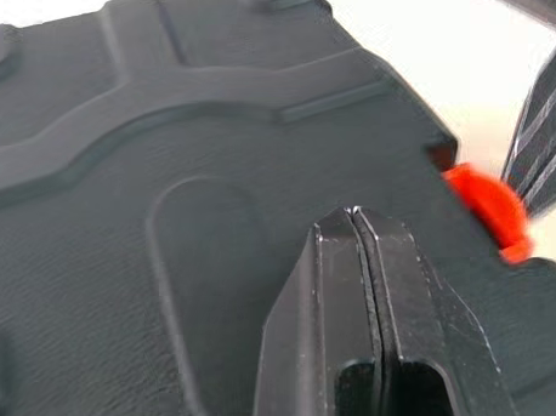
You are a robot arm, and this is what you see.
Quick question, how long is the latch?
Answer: 2.9 centimetres
